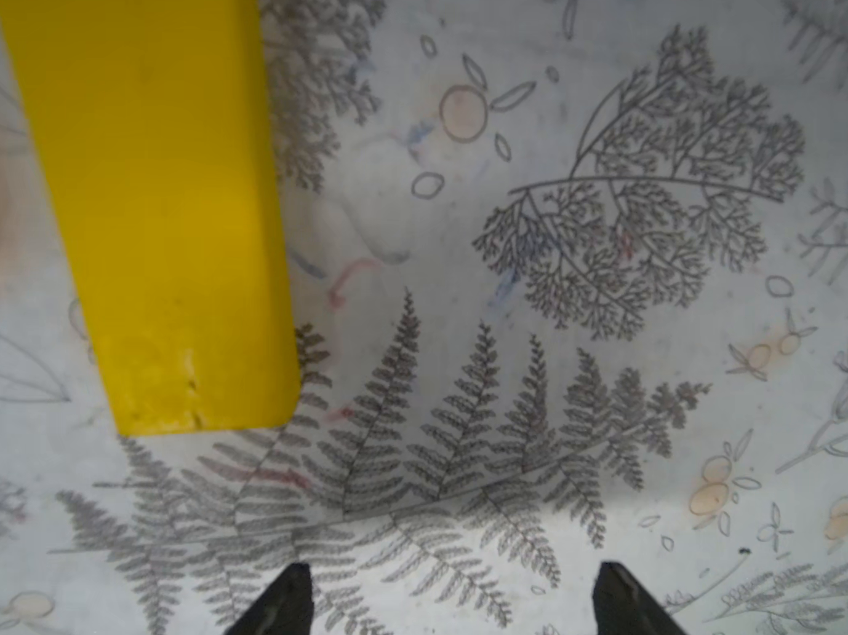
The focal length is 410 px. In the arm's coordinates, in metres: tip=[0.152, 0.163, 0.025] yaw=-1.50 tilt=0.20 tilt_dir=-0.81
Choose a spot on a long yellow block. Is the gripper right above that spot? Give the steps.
Long yellow block: at (137, 59)
Where the gripper would land: (446, 527)
Gap right in the image ≈ -0.046 m
Gap up in the image ≈ 0.095 m
Image right, in the arm's axes = (cos(yaw), sin(yaw)) = (cos(-1.50), sin(-1.50)) = (0.071, -0.997)
Image up, in the arm's axes = (-sin(yaw), cos(yaw)) = (0.997, 0.071)
Move = gap right · image right + gap up · image up = -0.046 · (0.071, -0.997) + 0.095 · (0.997, 0.071) = (0.091, 0.053) m
Target = tip + move = (0.152, 0.163) + (0.091, 0.053) = (0.243, 0.216) m
Distance to move = √(0.091² + 0.053²) = 0.105 m
Lined up (within 0.02 m)? 0.105 ≥ 0.02, so no
